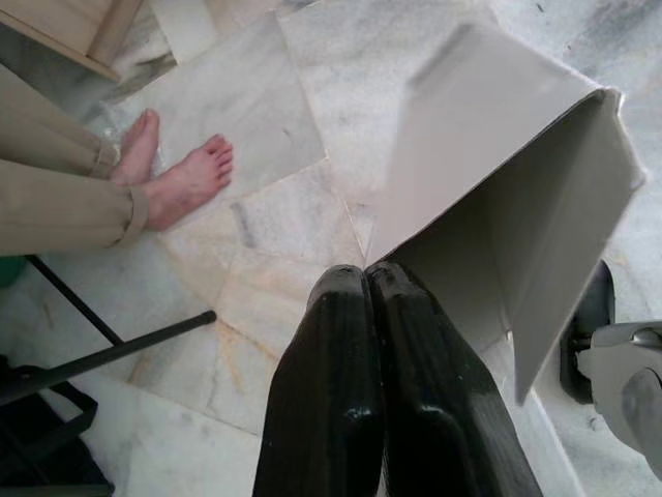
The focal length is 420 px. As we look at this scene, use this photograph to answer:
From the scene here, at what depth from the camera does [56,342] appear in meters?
0.96

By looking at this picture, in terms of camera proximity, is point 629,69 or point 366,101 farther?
point 366,101

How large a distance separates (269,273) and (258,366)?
169 mm

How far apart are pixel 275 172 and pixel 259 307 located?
0.25 meters

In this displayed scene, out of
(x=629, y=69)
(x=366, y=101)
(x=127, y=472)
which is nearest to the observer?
(x=629, y=69)

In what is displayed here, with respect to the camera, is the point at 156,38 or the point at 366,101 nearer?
the point at 366,101

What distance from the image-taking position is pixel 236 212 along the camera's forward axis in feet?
2.63

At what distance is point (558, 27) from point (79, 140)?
0.77 meters

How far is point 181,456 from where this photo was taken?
2.669 feet

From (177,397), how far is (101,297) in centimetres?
29.1

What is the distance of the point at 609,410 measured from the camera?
36.4 cm

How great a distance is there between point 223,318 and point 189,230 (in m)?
0.19

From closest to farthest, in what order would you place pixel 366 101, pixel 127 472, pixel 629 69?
pixel 629 69
pixel 366 101
pixel 127 472

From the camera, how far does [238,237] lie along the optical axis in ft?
2.61

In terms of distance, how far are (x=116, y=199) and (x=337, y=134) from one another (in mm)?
386

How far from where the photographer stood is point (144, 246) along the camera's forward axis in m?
0.89

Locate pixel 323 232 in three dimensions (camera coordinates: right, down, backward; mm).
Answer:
(-21, -29, -731)

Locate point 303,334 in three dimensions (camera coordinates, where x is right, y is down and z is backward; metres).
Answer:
(-0.005, 0.014, -0.068)

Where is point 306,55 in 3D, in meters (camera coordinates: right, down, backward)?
(-0.053, -0.359, -0.773)

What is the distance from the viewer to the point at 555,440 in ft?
1.92

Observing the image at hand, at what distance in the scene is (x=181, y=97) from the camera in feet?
2.87

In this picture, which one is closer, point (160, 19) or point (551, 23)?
point (551, 23)

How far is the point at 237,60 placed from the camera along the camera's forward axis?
0.83 m
